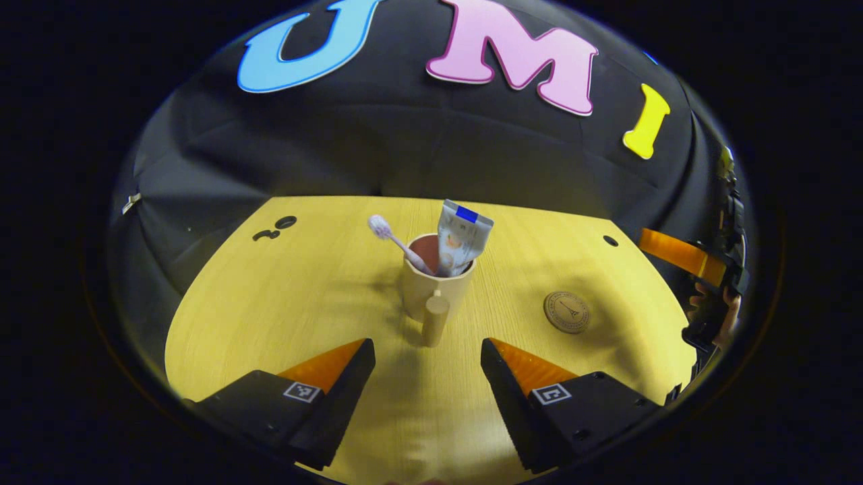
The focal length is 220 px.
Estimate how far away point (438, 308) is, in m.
0.165
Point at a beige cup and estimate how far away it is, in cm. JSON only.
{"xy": [427, 305], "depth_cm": 16.6}
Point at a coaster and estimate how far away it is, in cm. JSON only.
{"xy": [568, 314], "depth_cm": 27.0}
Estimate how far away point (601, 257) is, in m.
0.392
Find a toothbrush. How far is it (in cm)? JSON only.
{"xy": [379, 224], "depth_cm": 15.7}
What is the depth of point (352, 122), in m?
0.330
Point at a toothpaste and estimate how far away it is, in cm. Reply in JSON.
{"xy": [462, 226], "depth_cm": 17.9}
